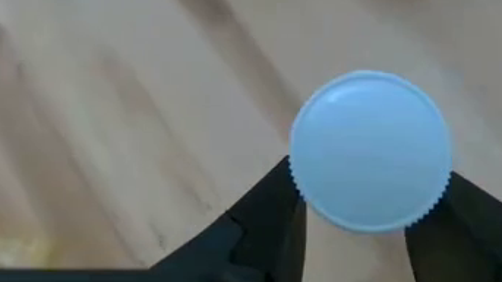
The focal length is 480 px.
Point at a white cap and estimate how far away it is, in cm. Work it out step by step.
Pixel: (369, 133)
Edges: (290, 151), (450, 151)
Size in the image = 450 - 290 = 160 px
True size: about 2.5 cm
Distance = focal length * true size / size in the image = 480 * 2.5 / 160 = 7.5 cm
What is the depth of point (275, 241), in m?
0.065
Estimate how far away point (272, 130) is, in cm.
24.3
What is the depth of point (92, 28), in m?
0.275
